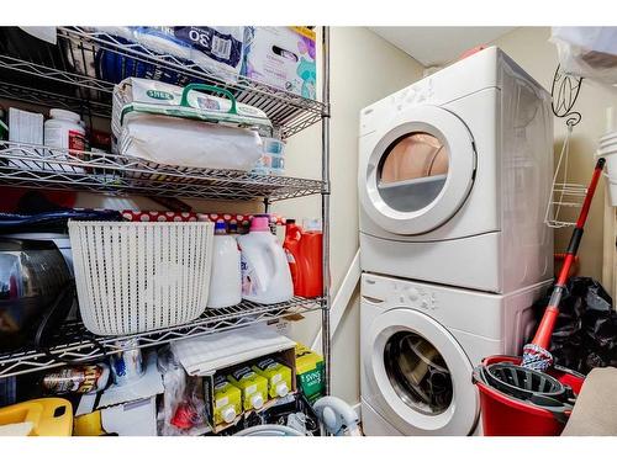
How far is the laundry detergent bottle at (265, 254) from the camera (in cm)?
92.7
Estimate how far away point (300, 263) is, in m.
1.03
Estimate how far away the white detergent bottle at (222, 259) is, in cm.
85.6
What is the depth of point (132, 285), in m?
0.67
